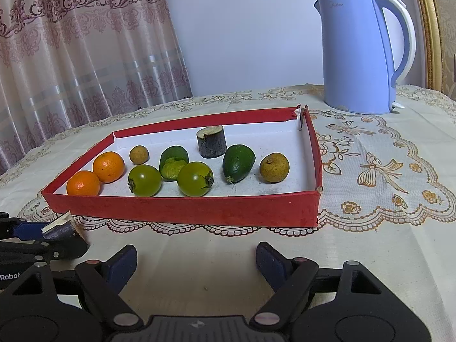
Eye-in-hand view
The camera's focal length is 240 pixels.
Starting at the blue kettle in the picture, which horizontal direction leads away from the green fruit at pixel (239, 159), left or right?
right
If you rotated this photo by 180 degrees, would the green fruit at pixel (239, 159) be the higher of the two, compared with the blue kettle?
yes
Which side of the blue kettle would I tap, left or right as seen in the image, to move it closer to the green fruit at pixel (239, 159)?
right
